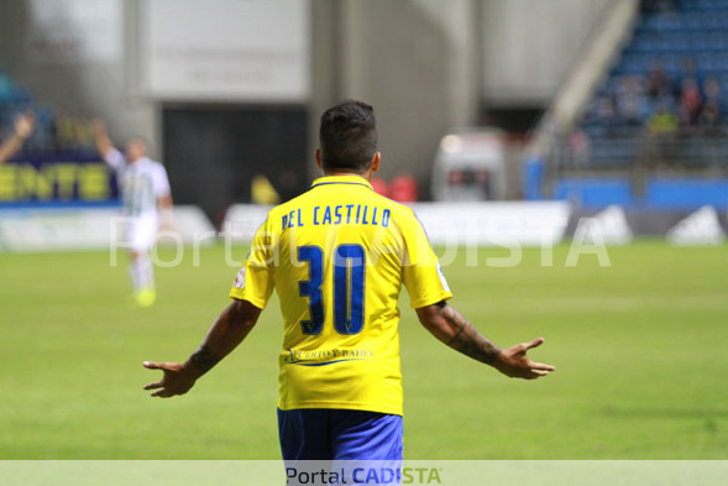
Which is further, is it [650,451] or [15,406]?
[15,406]

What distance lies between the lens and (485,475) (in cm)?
1426

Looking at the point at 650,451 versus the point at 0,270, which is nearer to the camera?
the point at 650,451

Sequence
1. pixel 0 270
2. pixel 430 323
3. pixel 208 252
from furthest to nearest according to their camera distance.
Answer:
pixel 208 252 > pixel 0 270 > pixel 430 323

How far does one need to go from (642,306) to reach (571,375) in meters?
12.8

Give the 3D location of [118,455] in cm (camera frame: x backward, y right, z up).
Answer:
(-1567, -158, -137)

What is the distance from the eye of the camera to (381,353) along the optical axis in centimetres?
891

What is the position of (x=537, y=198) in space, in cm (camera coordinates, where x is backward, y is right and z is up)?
(-7506, 534, 137)

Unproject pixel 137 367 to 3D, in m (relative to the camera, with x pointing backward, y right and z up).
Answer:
(-23.87, -2.22, -1.22)

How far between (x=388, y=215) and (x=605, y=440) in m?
7.56

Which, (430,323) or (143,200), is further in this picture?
(143,200)

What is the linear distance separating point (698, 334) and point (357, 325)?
19.6 m

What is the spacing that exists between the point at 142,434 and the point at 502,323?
1383cm

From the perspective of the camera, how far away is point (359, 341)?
8883mm

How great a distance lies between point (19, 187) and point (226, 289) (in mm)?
27764

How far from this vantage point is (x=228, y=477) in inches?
562

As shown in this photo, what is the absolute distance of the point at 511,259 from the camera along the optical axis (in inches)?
2247

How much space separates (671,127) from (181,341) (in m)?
52.9

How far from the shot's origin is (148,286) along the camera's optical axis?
3978cm

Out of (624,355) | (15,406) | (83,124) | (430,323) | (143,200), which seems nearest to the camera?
(430,323)

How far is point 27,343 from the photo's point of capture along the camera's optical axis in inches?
1108

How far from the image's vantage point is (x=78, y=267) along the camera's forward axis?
5403 centimetres

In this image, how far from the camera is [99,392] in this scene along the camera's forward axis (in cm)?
2086
